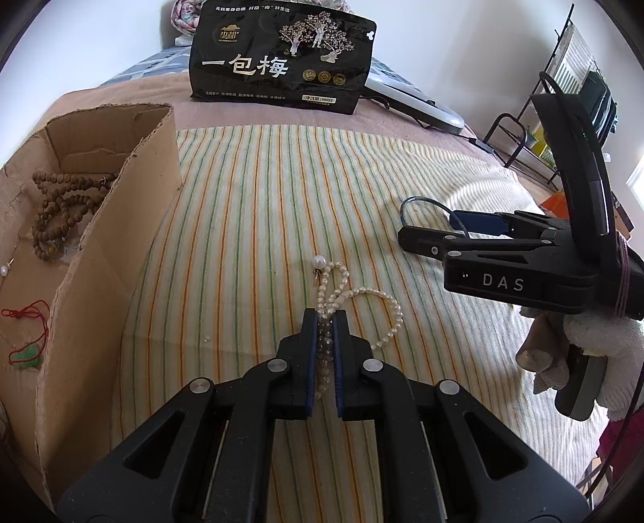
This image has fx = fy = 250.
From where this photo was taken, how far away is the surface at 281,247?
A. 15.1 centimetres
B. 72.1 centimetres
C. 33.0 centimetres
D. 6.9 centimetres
A
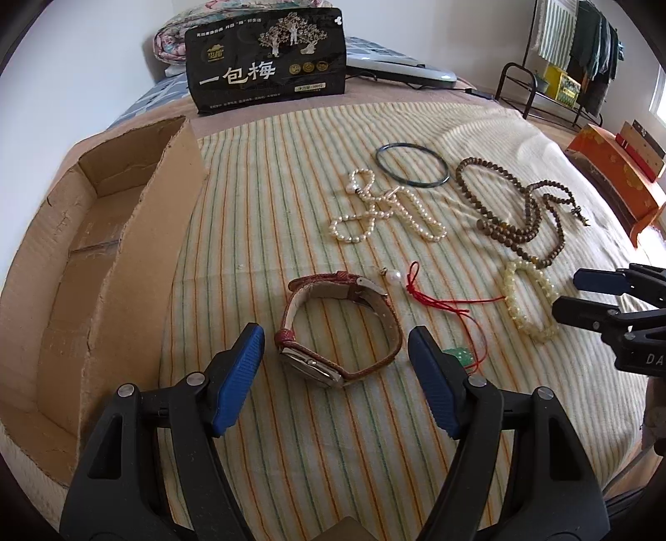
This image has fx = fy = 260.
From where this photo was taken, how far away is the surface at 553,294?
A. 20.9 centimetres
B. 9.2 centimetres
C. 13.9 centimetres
C
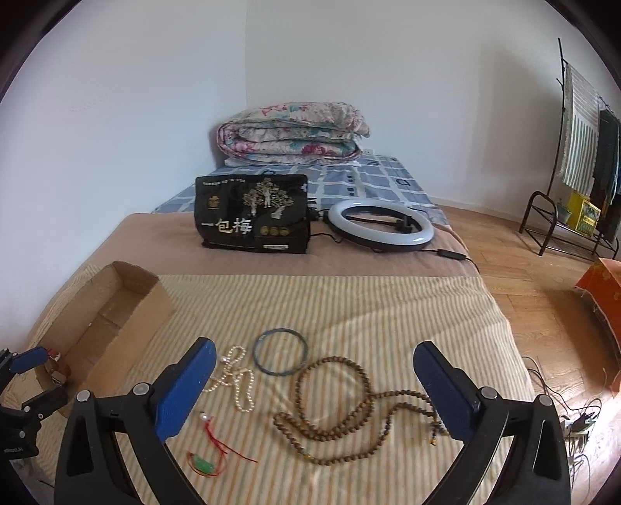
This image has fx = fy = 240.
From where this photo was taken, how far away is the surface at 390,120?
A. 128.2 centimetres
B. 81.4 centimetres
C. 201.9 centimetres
A
